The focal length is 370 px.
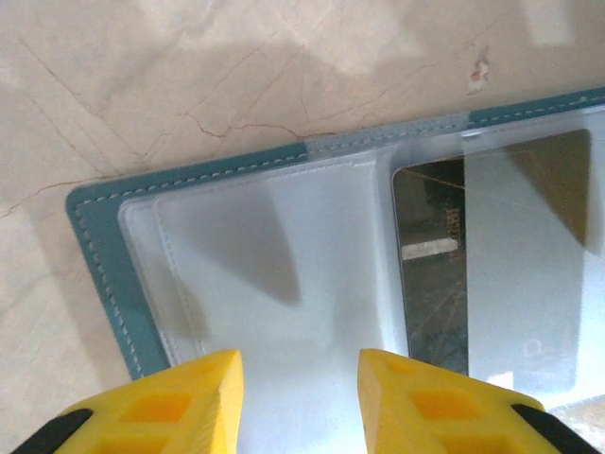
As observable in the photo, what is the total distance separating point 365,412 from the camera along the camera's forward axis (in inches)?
3.38

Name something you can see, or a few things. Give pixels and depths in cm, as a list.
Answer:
- cards (525, 265): 11.0 cm

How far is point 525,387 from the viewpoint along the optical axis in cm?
12.5

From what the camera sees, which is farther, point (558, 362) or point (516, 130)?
point (558, 362)

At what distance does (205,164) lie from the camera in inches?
3.71

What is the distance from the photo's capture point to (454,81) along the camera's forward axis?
0.09 meters

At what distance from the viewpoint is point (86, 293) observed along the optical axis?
10.2cm

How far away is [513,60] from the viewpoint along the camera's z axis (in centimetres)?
9.4

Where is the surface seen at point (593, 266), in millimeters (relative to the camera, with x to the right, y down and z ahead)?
(91, 12, 113)

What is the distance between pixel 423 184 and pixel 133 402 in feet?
0.28

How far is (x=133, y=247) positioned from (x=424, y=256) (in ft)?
0.27

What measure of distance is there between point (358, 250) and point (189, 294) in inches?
1.95

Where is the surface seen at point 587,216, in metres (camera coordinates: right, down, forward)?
(0.085, -0.004, 0.107)

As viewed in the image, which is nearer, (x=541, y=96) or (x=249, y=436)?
(x=541, y=96)

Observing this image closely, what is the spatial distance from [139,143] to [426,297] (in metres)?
0.09

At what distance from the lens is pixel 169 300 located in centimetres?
10.5

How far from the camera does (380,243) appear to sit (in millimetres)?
105

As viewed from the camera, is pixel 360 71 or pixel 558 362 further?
pixel 558 362
